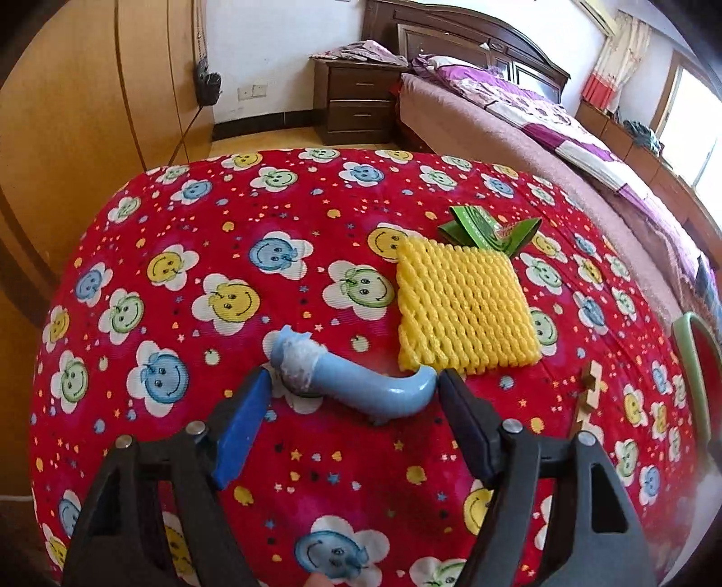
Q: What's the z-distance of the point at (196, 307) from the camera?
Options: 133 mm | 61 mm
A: 133 mm
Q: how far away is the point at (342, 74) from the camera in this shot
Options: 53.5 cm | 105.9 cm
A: 105.9 cm
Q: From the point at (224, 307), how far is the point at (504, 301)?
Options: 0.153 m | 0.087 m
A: 0.153 m
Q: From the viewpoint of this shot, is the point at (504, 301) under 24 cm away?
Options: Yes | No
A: Yes
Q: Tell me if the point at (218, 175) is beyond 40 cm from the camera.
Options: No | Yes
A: No
